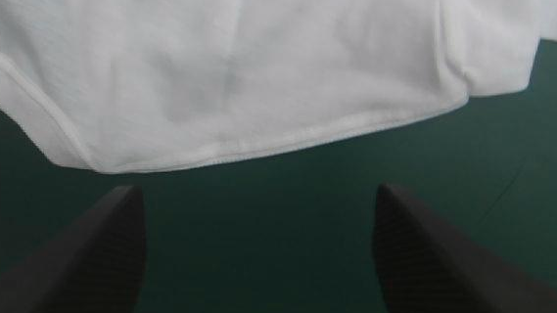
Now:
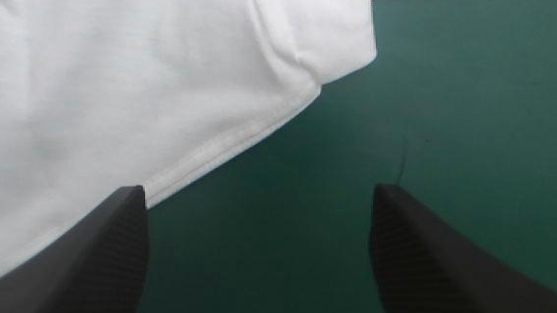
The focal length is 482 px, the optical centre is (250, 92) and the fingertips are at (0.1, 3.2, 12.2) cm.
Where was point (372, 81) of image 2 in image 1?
[508, 106]
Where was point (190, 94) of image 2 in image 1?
[356, 73]
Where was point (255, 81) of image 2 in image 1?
[417, 79]
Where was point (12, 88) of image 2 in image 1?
[222, 31]
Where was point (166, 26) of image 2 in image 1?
[355, 14]
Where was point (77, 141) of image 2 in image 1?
[255, 84]
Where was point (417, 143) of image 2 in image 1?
[534, 164]
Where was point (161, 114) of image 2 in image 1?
[326, 82]
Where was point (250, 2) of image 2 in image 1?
[437, 15]
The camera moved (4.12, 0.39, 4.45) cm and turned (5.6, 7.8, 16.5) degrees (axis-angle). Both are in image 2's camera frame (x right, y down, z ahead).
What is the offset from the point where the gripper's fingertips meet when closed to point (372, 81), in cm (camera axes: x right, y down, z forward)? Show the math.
Match in image 1: (508, 106)
Lens distortion: small
Without the rotation = (508, 106) rotated by (-5.6, -7.8, -16.5) degrees = (430, 90)
Parallax in x = 430 - 372 = 58 px
Pixels from centre = 430 - 250 = 180 px
Depth = (focal length * move right - pixels from centre * move ahead) / parallax = (482 * 4.12 - 180 * 4.45) / 58 = (1985.84 - 801) / 58 = 1184.84 / 58 = 20.4 cm
Right of the camera = (x - centre x) * depth / focal length = (372 - 250) * 20.4 / 482 = 5.2 cm
Down from the camera = (y - centre y) * depth / focal length = (81 - 92) * 20.4 / 482 = -0.5 cm
From the fingertips = (right, down, depth) - fingertips = (5.2, -0.5, 20.4) - (0.1, 3.2, 12.2) = (5.1, -3.7, 8.2) cm
Between the fingers? no
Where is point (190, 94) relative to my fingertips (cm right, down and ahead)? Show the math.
Match in image 1: (356, 73)
Lens distortion: small
Without the rotation = (356, 73) rotated by (-5.6, -7.8, -16.5) degrees = (287, 100)
Parallax in x = 287 - 190 = 97 px
Pixels from centre = 287 - 250 = 37 px
Depth = (focal length * move right - pixels from centre * move ahead) / parallax = (482 * 4.12 - 37 * 4.45) / 97 = (1985.84 - 164.65) / 97 = 1821.19 / 97 = 18.8 cm
Right of the camera = (x - centre x) * depth / focal length = (190 - 250) * 18.8 / 482 = -2.3 cm
Down from the camera = (y - centre y) * depth / focal length = (94 - 92) * 18.8 / 482 = 0.1 cm
From the fingertips = (right, down, depth) - fingertips = (-2.3, 0.1, 18.8) - (0.1, 3.2, 12.2) = (-2.4, -3.1, 6.6) cm
Between the fingers? no
